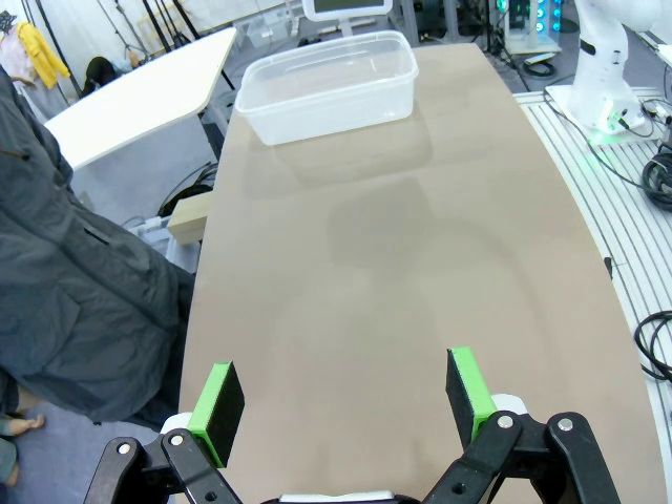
estimated depth of pixel 590,80: 64.6 centimetres
distance between pixel 209,135 and pixel 590,80: 160.8 centimetres
closer to camera (pixel 317,310 vs pixel 464,22): Pixel 317,310
range to pixel 363,248: 53.7 centimetres
